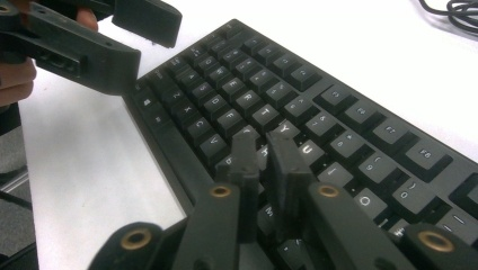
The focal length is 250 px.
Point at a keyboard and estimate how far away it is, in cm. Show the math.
Position in the image: (236, 87)
Opposite edges: (128, 106), (443, 144)
Span in the image = √((443 − 128)² + (144 − 106)²) = 317 px
Real span ≈ 21.0 cm
Distance = focal length × real span / span in the image = 250 × 21.0 / 317 = 16.6 cm
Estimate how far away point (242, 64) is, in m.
0.188
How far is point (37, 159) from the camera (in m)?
0.207
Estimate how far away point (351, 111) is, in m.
0.142
